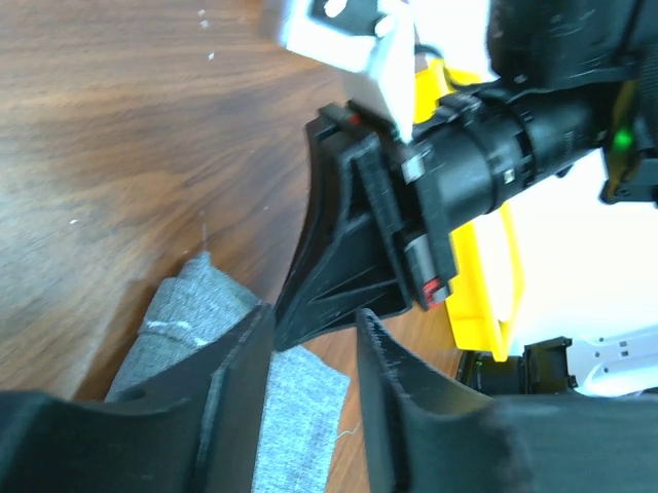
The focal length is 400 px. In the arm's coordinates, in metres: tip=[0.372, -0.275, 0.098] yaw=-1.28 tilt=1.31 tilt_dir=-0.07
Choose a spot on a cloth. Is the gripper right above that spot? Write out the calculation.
Cloth: pixel (199, 303)
Going straight down, the gripper lands at: (196, 326)
Gap right in the image ≈ 0.000 m
Gap up in the image ≈ 0.011 m
Image right, in the arm's axes = (cos(yaw), sin(yaw)) = (cos(-1.28), sin(-1.28)) = (0.287, -0.958)
Image up, in the arm's axes = (-sin(yaw), cos(yaw)) = (0.958, 0.287)
Move = gap right × image right + gap up × image up = 0.000 × (0.287, -0.958) + 0.011 × (0.958, 0.287) = (0.011, 0.003) m
Goal = tip + move = (0.372, -0.275) + (0.011, 0.003) = (0.383, -0.272) m
Length of the move = √(0.011² + 0.003²) = 0.011 m
Lined up (within 0.02 m)? 0.011 < 0.02, so yes
